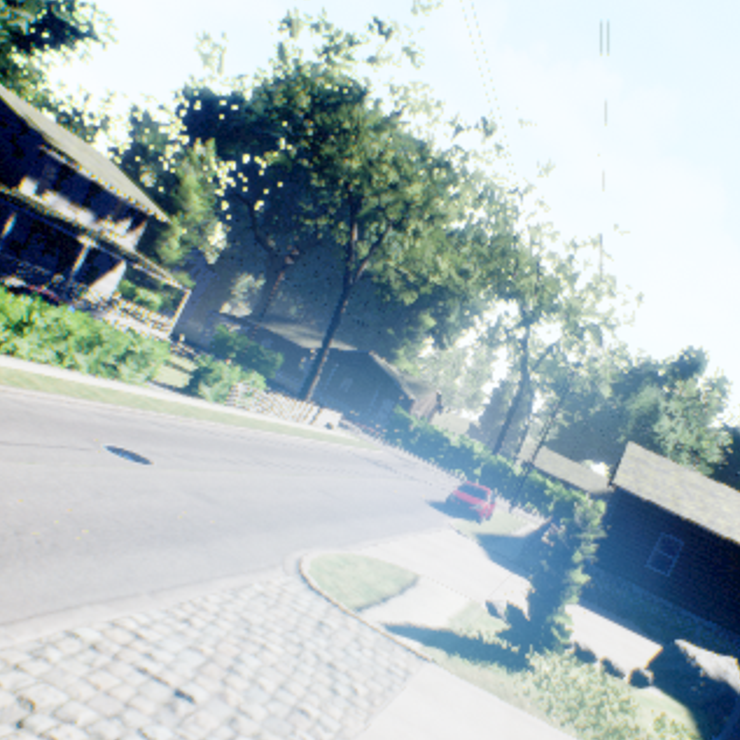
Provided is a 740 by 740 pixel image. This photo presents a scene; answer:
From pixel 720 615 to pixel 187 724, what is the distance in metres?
26.1

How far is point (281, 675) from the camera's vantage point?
380 inches

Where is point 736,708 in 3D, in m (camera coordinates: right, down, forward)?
(5.95, 5.53, 10.89)

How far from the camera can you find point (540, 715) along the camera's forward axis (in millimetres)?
12102

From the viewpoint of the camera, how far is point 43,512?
1237 centimetres

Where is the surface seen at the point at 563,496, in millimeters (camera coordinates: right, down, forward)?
(16537, 10815, 60936)

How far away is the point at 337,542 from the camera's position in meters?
18.6

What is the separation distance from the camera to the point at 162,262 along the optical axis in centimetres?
8102

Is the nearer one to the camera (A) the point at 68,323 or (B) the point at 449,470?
(A) the point at 68,323

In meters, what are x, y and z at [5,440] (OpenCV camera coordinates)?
(-6.71, 1.44, 15.61)

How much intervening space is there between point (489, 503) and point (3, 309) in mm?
21204

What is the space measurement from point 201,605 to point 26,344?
1649 cm

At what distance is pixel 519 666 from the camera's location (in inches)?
569

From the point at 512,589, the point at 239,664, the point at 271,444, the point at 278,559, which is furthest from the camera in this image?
the point at 271,444

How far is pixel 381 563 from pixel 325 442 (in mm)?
22579

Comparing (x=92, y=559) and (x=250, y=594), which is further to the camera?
(x=250, y=594)

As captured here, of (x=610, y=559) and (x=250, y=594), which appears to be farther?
(x=610, y=559)

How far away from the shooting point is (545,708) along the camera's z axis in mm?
12559

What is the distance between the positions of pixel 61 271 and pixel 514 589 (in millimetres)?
38314

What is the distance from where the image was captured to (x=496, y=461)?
63264mm

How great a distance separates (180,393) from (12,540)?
24.2 metres

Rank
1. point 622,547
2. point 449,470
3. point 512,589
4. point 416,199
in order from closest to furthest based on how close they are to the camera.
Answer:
point 512,589 → point 622,547 → point 416,199 → point 449,470

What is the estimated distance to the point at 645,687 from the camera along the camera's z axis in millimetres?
16623
